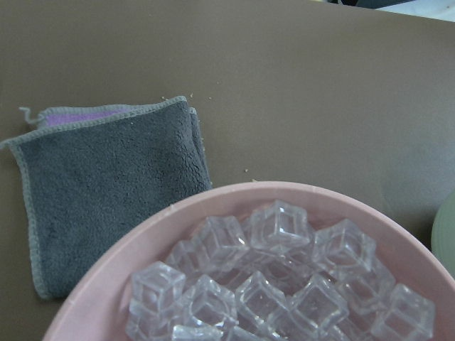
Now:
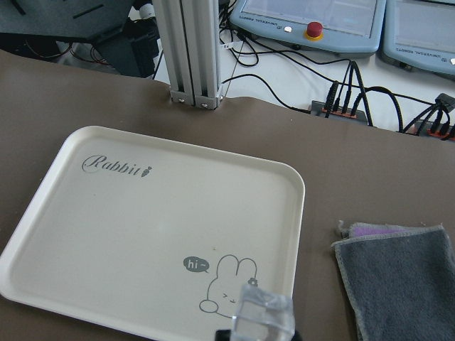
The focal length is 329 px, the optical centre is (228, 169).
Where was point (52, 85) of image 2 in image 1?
out of view
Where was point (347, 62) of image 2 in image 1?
out of view
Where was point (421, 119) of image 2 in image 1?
out of view
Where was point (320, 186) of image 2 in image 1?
[12, 63]
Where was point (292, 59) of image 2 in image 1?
out of view
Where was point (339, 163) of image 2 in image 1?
[47, 26]
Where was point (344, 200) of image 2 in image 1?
[48, 80]
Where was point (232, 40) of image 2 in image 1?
out of view
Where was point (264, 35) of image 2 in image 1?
out of view
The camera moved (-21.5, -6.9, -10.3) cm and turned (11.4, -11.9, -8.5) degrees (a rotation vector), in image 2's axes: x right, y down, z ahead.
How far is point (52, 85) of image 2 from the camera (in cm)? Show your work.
Same point in image 1: out of view, so can't triangulate
Estimated depth ≈ 47.9 cm
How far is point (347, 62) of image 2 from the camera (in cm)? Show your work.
Same point in image 1: out of view, so can't triangulate
Estimated depth ≈ 64.0 cm
